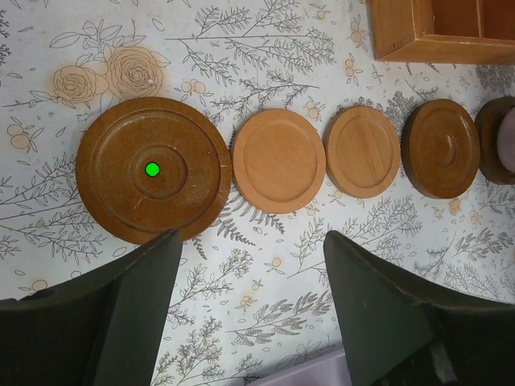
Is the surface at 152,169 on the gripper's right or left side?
Left
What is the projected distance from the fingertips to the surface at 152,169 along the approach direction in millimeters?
Around 81 mm
